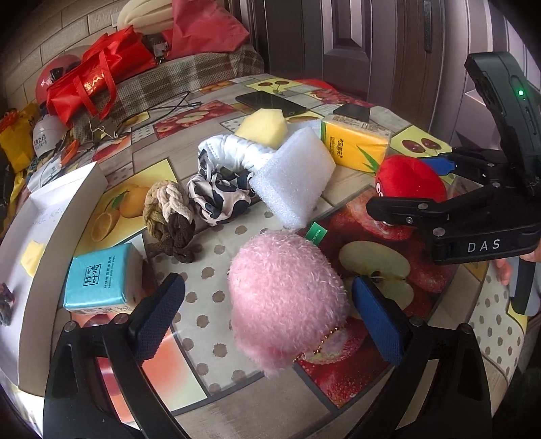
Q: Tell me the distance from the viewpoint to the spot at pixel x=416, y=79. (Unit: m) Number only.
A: 0.298
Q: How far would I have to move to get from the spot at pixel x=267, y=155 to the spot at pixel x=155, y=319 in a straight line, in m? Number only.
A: 0.148
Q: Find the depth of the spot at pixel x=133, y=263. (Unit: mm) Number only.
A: 128
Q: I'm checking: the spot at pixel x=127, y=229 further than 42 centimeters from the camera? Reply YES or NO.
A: NO
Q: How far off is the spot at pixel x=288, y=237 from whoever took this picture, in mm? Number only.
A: 111
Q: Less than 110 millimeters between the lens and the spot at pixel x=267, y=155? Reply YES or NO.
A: NO
